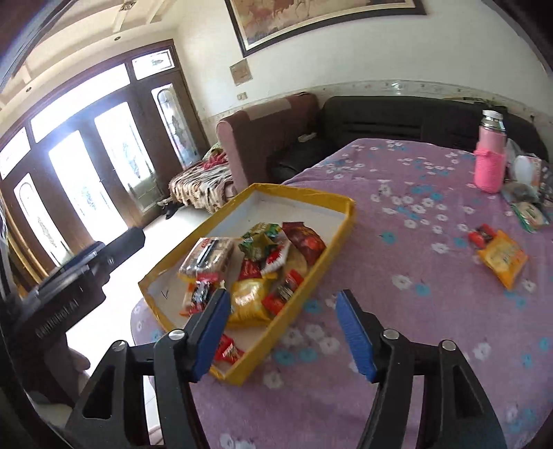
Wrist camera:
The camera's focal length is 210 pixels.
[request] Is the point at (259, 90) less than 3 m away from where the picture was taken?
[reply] yes
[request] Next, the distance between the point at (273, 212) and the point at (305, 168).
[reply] 1063 mm
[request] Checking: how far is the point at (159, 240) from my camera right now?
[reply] 2130 mm
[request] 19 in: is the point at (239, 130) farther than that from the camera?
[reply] yes
